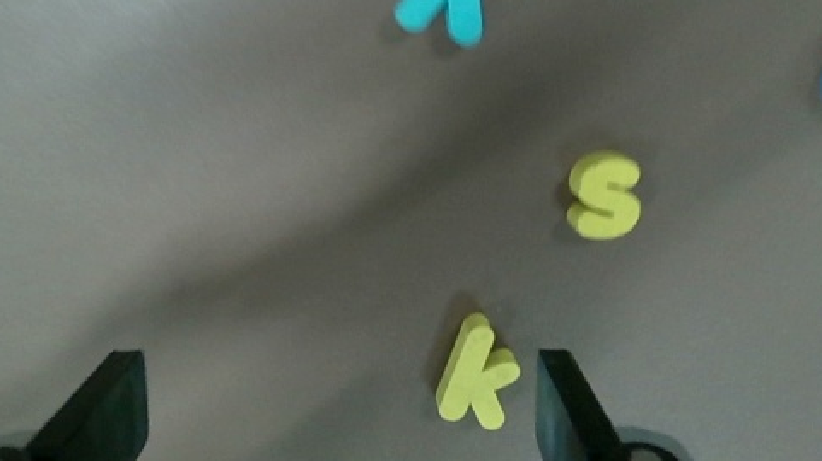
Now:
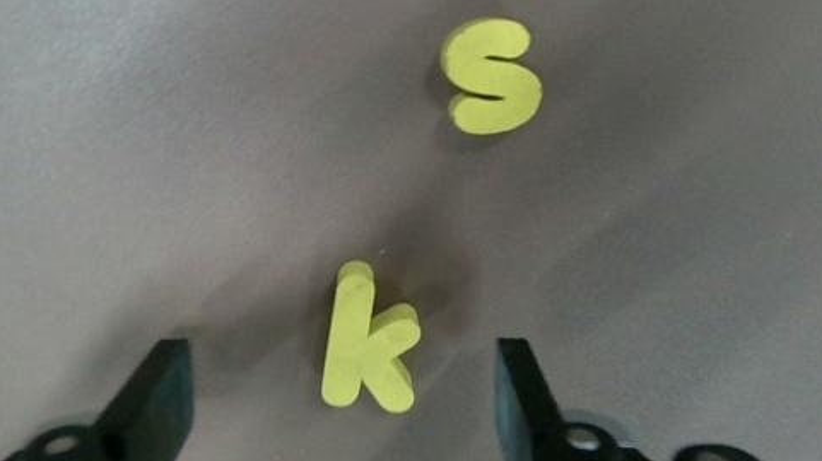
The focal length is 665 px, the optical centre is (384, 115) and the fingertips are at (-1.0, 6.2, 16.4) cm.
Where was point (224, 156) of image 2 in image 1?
[398, 225]
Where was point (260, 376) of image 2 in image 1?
[386, 390]
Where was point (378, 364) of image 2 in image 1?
[484, 393]
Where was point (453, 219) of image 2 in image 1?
[555, 293]
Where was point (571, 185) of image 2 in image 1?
[644, 281]
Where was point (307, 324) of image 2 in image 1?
[433, 355]
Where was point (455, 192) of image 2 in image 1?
[563, 275]
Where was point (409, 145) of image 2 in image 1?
[534, 236]
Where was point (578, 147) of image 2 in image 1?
[654, 255]
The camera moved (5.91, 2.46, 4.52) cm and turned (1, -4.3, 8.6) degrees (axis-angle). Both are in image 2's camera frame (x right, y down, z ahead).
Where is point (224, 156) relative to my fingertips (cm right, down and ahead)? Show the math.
Match in image 1: (398, 225)
Lens distortion: small
Corrected for the turn = (398, 225) rotated by (-1, 4.3, -8.6) degrees = (465, 230)
Parallax in x = 465 - 224 = 241 px
Pixels from centre = 465 - 384 = 81 px
Depth = (focal length * move right - pixels from centre * move ahead) / parallax = (665 * 5.91 - 81 * 4.52) / 241 = (3930.15 - 366.12) / 241 = 3564.03 / 241 = 14.8 cm
Right of the camera = (x - centre x) * depth / focal length = (224 - 384) * 14.8 / 665 = -3.6 cm
Down from the camera = (y - centre y) * depth / focal length = (156 - 115) * 14.8 / 665 = 0.9 cm
From the fingertips = (right, down, depth) - fingertips = (-3.6, 0.9, 14.8) - (-1.0, 6.2, 16.4) = (-2.6, -5.3, -1.6) cm
Would the fingertips close on that exact spot? no
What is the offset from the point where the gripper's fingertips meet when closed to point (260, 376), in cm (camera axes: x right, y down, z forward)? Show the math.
Match in image 1: (386, 390)
Lens distortion: small
Corrected for the turn = (386, 390) rotated by (-1, 4.3, -8.6) degrees = (479, 398)
Parallax in x = 479 - 260 = 219 px
Pixels from centre = 479 - 384 = 95 px
Depth = (focal length * move right - pixels from centre * move ahead) / parallax = (665 * 5.91 - 95 * 4.52) / 219 = (3930.15 - 429.4) / 219 = 3500.75 / 219 = 16.0 cm
Right of the camera = (x - centre x) * depth / focal length = (260 - 384) * 16.0 / 665 = -3.0 cm
Down from the camera = (y - centre y) * depth / focal length = (376 - 115) * 16.0 / 665 = 6.3 cm
From the fingertips = (right, down, depth) - fingertips = (-3.0, 6.3, 16.0) - (-1.0, 6.2, 16.4) = (-2.0, 0.1, -0.4) cm
Would the fingertips close on that exact spot? yes
